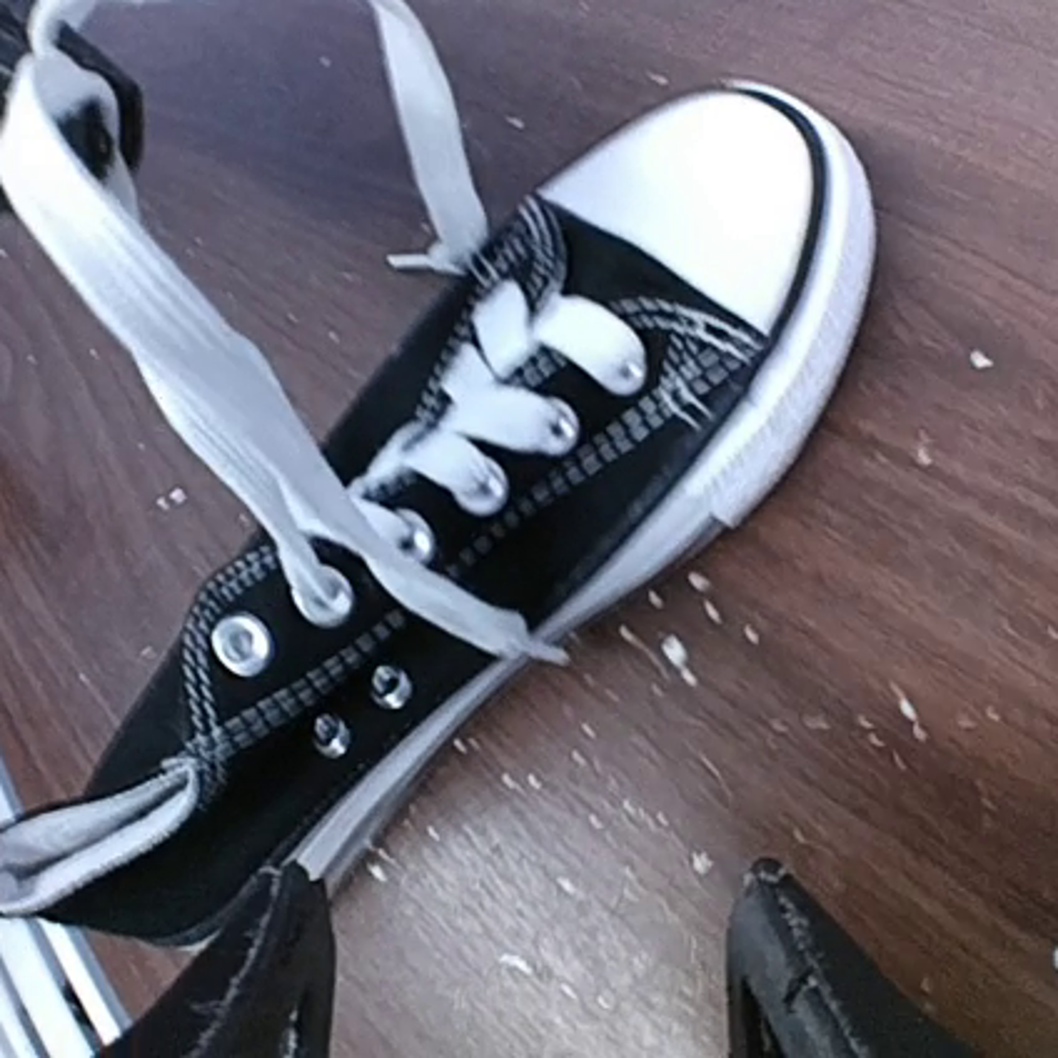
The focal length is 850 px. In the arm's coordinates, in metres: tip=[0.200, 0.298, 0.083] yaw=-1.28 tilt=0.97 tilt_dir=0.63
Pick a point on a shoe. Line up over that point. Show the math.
Shoe: pixel (617, 373)
Spot straight below the gripper: (691, 881)
Gap right in the picture: about 0.007 m (measured in the arm's xy plane; from this camera angle, the point appears left of the landing spot)
Gap up in the picture: about 0.088 m
Picture right, in the arm's axes = (cos(yaw), sin(yaw)) = (cos(-1.28), sin(-1.28)) = (0.287, -0.958)
Picture up, in the arm's axes = (-sin(yaw), cos(yaw)) = (0.958, 0.287)
Move = gap right * picture right + gap up * picture up = 0.007 * (0.287, -0.958) + 0.088 * (0.958, 0.287) = (0.086, 0.019) m
Target = tip + move = (0.200, 0.298) + (0.086, 0.019) = (0.286, 0.317) m
Length of the move = sqrt(0.086^2 + 0.019^2) = 0.088 m
Already lined up (within 0.02 m)? 0.088 >= 0.02, so no
